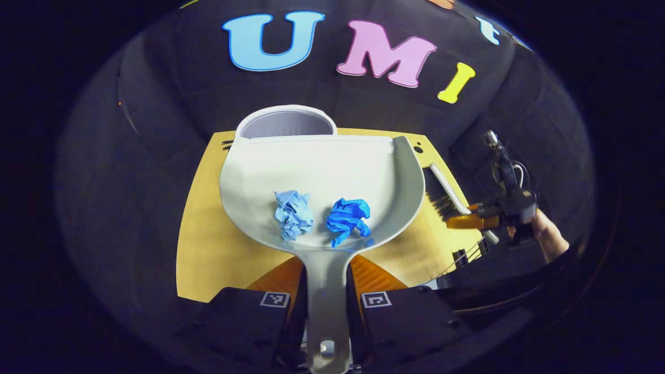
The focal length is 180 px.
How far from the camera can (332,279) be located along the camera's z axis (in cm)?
10.2

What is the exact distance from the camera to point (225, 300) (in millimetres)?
58

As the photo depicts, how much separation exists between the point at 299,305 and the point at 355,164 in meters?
0.137

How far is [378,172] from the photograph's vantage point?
168 mm

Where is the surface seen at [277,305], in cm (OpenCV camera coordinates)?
(-2.4, 6.0, 6.2)

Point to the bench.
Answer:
(212, 253)

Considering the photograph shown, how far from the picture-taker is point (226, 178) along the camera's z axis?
138 millimetres

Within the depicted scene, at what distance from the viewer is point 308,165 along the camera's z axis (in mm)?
163

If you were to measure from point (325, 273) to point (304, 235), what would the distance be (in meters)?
0.050

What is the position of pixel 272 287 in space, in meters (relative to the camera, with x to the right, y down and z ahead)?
(-0.034, 0.065, 0.084)

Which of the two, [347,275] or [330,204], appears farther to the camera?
[330,204]

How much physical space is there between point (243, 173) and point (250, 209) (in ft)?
0.130

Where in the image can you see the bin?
(286,122)

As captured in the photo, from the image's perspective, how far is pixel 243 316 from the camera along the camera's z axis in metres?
0.050

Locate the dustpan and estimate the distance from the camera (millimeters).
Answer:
[325, 180], 162 millimeters

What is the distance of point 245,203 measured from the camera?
14.7cm

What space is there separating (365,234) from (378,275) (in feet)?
0.167

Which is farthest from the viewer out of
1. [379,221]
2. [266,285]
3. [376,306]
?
[379,221]

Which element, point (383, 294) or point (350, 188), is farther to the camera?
point (350, 188)

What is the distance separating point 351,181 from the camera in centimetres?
16.4
